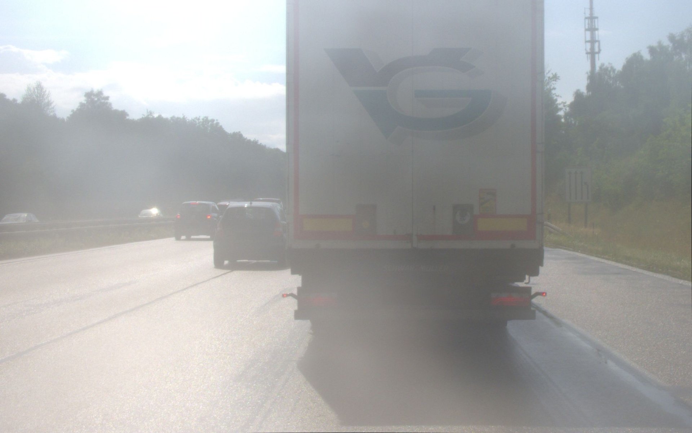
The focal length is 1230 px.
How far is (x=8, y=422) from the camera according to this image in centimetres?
846

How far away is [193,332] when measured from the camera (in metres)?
14.0

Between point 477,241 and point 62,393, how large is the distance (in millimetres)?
4325

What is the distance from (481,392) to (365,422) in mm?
1603

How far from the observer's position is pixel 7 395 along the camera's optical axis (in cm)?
983

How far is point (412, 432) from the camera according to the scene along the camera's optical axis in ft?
26.5

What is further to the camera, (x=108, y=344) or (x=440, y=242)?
(x=108, y=344)

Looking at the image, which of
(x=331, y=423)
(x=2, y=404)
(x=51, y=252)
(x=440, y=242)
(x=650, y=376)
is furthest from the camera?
(x=51, y=252)

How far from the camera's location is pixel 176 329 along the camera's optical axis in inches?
569

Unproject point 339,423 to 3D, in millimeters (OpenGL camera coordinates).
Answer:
(-29, -1437, -8473)

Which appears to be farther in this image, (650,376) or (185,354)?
(185,354)

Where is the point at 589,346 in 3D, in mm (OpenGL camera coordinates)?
(2614, -1415, -13126)

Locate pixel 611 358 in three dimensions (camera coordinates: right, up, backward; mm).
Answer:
(2580, -1404, -11893)

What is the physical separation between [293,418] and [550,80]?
182 inches

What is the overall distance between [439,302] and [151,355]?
287 centimetres

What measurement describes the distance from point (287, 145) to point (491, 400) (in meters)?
3.59

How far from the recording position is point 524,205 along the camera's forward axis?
1213cm

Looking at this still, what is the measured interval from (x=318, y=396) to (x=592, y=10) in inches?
187

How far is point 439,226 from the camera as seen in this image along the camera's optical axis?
40.1 ft

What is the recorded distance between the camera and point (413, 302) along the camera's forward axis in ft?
40.2

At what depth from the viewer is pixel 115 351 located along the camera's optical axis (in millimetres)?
12651

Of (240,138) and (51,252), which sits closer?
(240,138)

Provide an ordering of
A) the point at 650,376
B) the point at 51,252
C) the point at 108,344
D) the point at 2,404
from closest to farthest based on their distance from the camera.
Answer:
the point at 2,404 → the point at 650,376 → the point at 108,344 → the point at 51,252
